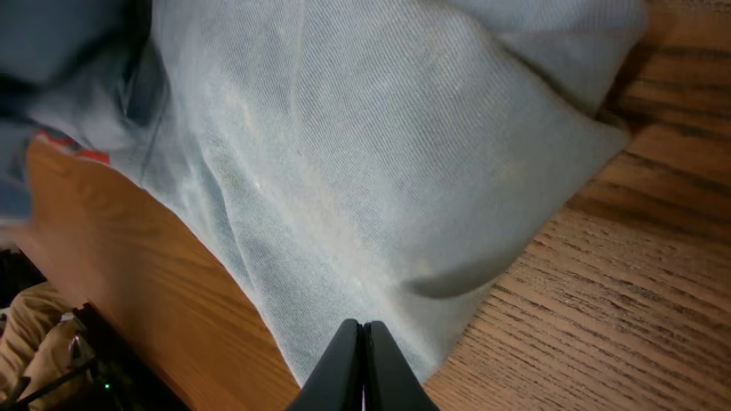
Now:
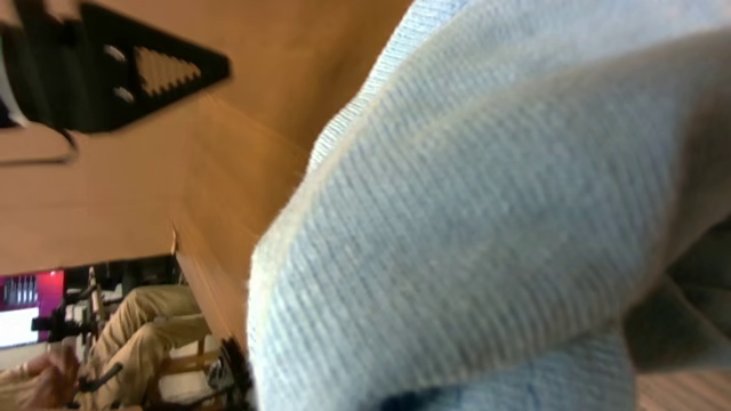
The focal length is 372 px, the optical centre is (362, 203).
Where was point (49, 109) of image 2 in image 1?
out of view
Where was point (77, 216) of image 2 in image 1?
out of view
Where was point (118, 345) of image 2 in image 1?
[23, 359]
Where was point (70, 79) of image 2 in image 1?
out of view
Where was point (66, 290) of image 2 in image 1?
out of view
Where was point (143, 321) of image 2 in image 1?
[46, 325]
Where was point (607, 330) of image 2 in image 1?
moved
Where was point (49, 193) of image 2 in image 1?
out of view
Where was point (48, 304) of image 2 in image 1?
out of view
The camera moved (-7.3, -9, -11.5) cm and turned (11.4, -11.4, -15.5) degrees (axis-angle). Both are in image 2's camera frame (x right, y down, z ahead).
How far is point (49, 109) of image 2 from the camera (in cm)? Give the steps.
In image 1: out of view, so can't triangulate
Depth ≈ 20.2 cm
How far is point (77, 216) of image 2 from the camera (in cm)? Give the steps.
In image 1: out of view, so can't triangulate
Depth ≈ 76.1 cm
